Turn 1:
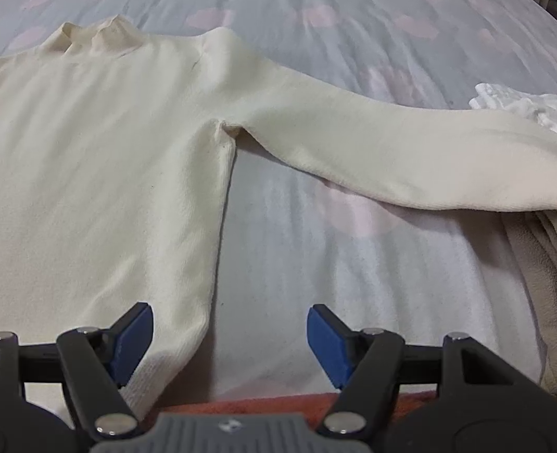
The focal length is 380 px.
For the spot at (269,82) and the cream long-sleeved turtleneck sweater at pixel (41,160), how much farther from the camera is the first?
0.085 m
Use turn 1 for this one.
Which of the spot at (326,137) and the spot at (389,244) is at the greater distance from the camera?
the spot at (326,137)
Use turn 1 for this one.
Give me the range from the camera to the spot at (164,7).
0.506 m
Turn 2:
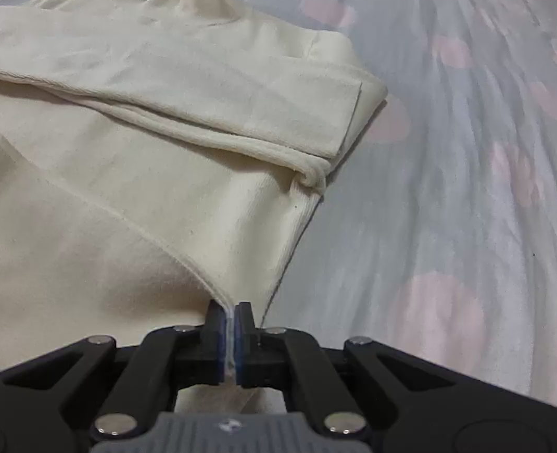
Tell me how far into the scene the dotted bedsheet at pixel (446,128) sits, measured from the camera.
0.310 m
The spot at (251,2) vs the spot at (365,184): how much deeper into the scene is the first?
0.123 m
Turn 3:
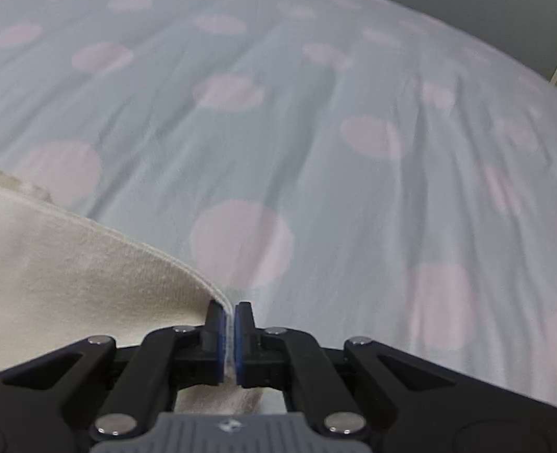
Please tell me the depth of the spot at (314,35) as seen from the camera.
0.523 m
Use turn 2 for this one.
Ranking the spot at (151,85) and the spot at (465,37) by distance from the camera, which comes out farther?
the spot at (465,37)
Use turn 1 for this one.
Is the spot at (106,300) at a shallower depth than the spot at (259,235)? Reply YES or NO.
YES
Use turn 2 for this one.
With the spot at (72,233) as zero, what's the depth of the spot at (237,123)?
0.078 m
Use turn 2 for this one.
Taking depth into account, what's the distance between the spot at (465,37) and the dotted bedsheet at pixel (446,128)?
0.217 m
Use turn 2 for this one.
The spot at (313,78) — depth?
0.283 m
